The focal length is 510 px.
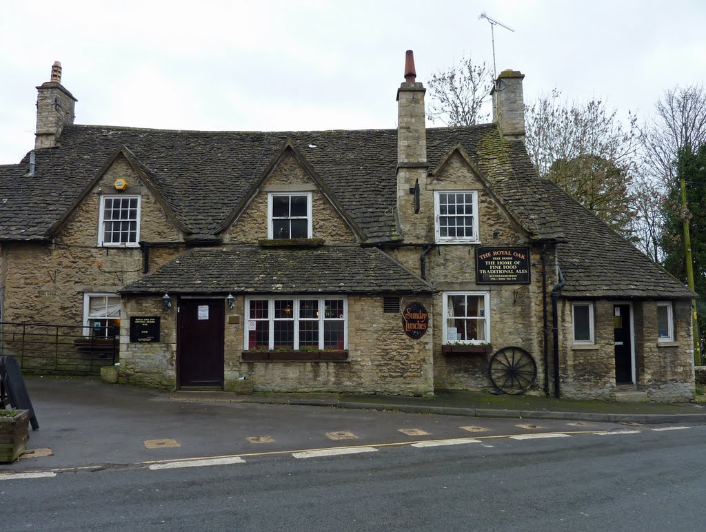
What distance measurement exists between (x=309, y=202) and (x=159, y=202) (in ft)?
15.6

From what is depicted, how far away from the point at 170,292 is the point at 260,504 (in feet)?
30.1

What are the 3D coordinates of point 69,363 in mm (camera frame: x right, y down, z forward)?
(-8781, 3019, 15914)

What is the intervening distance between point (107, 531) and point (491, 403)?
10.2m

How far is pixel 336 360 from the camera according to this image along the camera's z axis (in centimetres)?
1395

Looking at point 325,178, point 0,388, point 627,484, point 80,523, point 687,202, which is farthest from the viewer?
point 687,202

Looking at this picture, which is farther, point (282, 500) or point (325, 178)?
point (325, 178)

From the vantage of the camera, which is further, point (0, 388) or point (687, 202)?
point (687, 202)

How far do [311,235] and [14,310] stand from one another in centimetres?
951

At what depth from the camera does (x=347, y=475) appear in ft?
23.2

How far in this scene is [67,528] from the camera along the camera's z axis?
17.0 ft

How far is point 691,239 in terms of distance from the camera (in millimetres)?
27172

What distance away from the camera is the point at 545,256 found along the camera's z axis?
50.4 feet

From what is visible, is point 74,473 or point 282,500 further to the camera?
point 74,473

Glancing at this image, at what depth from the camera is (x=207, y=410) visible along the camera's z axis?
461 inches

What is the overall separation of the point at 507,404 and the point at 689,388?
21.8ft

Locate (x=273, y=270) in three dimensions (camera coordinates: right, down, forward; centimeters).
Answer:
(-230, 13, 1483)

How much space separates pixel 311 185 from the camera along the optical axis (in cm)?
1625

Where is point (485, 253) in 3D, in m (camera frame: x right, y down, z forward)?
(3.97, -0.36, 15.45)

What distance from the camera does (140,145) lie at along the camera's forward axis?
20.0 metres

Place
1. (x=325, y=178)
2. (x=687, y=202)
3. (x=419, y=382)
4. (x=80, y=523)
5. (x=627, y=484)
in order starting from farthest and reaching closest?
(x=687, y=202) > (x=325, y=178) > (x=419, y=382) > (x=627, y=484) > (x=80, y=523)

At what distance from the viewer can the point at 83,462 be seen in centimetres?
760

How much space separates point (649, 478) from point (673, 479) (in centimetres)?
31
